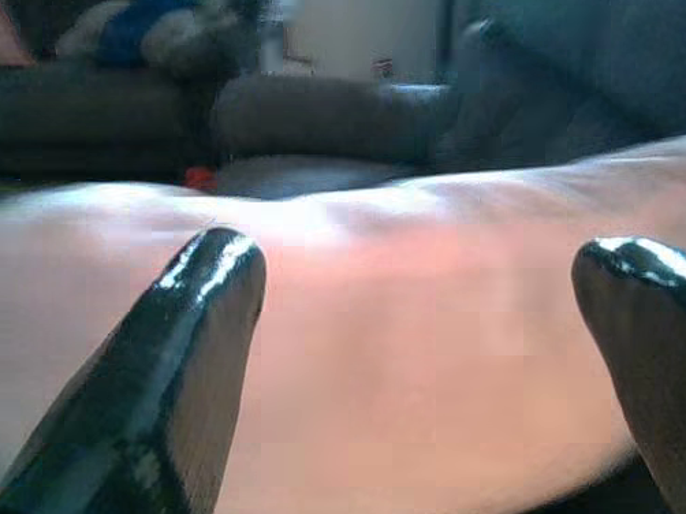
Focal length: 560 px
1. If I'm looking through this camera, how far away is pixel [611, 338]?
Around 9.1 centimetres
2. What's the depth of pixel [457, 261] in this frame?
Around 23.7 centimetres
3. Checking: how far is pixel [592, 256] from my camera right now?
Around 9.5 centimetres
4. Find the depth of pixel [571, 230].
Around 26.6 centimetres
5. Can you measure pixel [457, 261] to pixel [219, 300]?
Around 17.4 centimetres
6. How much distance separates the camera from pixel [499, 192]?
Around 27.0 centimetres
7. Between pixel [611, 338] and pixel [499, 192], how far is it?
Around 18.8 centimetres
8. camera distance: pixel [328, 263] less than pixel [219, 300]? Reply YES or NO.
NO
